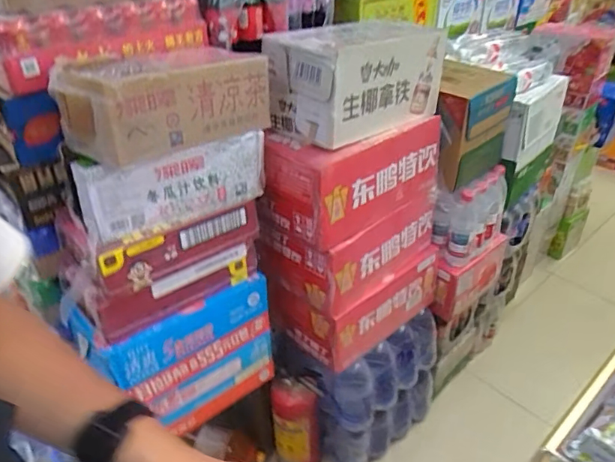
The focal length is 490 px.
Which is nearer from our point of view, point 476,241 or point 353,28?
point 353,28

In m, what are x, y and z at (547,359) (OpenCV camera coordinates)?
(0.901, 0.482, 1.852)

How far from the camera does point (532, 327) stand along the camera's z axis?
202.6 centimetres

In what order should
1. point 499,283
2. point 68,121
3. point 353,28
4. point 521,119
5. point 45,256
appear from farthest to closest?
point 499,283 > point 521,119 > point 353,28 > point 45,256 > point 68,121

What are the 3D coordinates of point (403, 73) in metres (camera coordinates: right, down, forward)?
(0.200, -0.329, 1.035)

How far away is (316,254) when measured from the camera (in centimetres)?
105.8

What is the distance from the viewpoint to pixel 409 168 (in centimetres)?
113.5

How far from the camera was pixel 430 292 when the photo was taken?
140.9 centimetres

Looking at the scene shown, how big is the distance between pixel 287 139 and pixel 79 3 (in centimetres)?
45.6

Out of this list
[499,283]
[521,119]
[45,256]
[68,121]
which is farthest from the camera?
[499,283]

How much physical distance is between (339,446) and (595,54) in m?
1.611

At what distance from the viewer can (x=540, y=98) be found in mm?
1305

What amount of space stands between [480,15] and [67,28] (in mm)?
1279

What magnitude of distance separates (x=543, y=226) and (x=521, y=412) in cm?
84.4

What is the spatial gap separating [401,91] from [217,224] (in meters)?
0.487

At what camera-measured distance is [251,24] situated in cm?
112.1

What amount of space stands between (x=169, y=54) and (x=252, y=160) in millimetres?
282

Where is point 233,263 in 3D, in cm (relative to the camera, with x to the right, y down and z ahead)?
(-15.1, 6.7, 101.0)

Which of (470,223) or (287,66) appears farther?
(470,223)

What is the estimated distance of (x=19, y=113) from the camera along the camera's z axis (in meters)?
0.853

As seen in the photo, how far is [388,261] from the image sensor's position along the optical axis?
121.3 centimetres

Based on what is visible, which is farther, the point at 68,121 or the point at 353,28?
the point at 353,28

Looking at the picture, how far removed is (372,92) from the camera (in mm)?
1009
